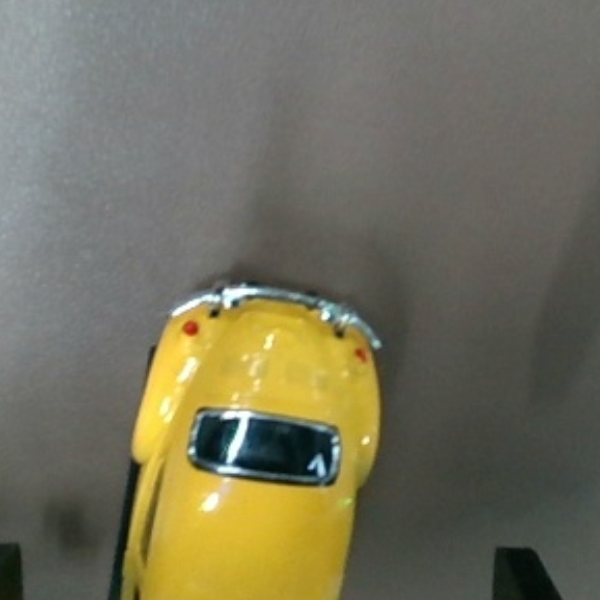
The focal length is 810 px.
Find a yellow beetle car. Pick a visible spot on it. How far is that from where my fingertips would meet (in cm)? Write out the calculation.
Where the fingertips would meet: pixel (261, 566), depth ~ 16.4 cm
Yellow beetle car: pixel (256, 428), depth ~ 14.1 cm
Forward = object depth - fingertip depth = 14.1 - 16.4 = -2.3 cm
Right of the fingertips ~ 0.1 cm
Down from the fingertips ~ -3.3 cm
Total distance = sqrt(forward**2 + right**2 + down**2) = sqrt((-2.3)**2 + 0.1**2 + (-3.3)**2) = 4.0 cm
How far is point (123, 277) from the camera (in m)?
0.163
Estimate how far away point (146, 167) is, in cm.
15.9
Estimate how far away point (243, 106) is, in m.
0.159
